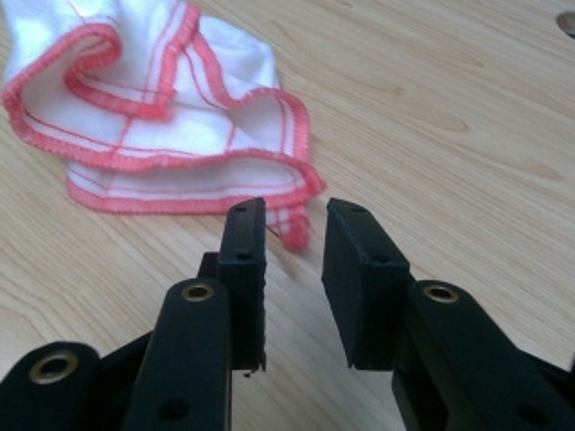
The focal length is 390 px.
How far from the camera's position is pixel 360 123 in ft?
0.70

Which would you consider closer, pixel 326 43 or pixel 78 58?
pixel 78 58

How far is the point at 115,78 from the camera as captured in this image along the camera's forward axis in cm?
16.1

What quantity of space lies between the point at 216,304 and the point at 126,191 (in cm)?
11.4

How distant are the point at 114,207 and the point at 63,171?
3.4cm

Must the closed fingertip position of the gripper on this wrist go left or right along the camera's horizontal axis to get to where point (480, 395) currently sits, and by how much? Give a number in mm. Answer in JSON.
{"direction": "right", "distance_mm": 25}

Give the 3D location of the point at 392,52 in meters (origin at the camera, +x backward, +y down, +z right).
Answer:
(-0.254, -0.104, 0.066)

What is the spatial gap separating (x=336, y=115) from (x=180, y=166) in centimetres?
9.8

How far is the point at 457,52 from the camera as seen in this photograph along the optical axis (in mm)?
262

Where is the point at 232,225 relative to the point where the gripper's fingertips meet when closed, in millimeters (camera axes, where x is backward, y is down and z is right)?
(23, -4, -12)

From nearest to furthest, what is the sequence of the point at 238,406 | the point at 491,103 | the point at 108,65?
the point at 238,406
the point at 108,65
the point at 491,103

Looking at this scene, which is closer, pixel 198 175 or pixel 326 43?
pixel 198 175

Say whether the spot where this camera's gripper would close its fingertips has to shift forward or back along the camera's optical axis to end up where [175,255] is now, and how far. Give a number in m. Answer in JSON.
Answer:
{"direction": "forward", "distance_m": 0.042}

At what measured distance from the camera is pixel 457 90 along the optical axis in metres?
0.24

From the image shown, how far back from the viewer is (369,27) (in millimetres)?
267

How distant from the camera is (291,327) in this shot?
0.476 feet

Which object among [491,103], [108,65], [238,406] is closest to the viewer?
[238,406]

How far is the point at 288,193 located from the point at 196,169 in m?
0.04

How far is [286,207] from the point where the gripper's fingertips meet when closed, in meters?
0.05

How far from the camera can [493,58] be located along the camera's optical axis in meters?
0.26

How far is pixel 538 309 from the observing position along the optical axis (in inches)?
6.42

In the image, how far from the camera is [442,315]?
68 millimetres

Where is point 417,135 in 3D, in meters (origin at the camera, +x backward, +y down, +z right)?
(-0.212, -0.042, 0.068)

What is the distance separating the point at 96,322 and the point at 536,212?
0.20 m

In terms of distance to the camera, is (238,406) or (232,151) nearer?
(238,406)

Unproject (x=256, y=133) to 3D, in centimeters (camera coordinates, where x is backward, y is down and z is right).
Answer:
(-18.0, -3.8, -1.5)

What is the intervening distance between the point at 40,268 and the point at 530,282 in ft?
0.65
